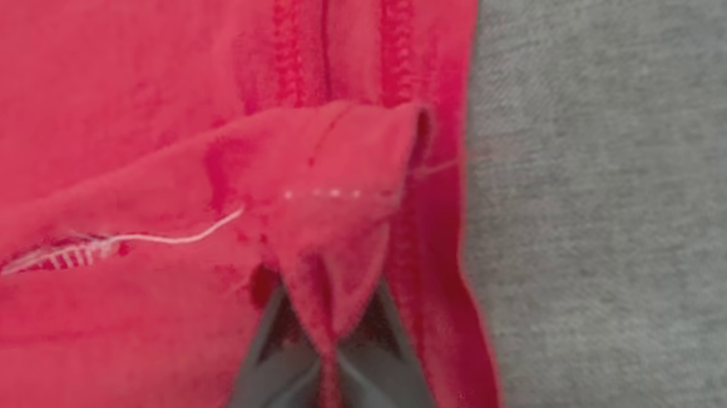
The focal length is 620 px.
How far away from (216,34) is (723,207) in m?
0.09

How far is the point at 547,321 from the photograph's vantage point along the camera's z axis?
0.10 m

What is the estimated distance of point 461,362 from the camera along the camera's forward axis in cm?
9.6

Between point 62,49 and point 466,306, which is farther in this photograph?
point 62,49

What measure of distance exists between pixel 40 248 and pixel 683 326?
0.367ft

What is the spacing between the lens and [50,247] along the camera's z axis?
11.8cm

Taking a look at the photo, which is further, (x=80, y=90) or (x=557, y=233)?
(x=80, y=90)

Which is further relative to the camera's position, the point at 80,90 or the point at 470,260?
the point at 80,90

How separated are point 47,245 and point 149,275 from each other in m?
0.02

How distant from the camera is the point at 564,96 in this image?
0.332ft

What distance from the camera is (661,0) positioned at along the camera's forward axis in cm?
10.2

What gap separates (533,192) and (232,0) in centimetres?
6.7

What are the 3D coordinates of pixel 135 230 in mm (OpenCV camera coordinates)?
(-43, 5, 114)

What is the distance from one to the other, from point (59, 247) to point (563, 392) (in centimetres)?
9.3

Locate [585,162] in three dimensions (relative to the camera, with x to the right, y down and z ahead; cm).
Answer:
(3.4, -0.7, 9.8)

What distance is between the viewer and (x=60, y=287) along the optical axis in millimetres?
118

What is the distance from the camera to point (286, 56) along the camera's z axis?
11.1 cm

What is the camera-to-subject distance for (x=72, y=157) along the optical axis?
0.403 feet

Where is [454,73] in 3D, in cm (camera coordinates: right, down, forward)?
(1.5, -2.2, 10.5)

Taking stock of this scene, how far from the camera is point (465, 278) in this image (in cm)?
9.8
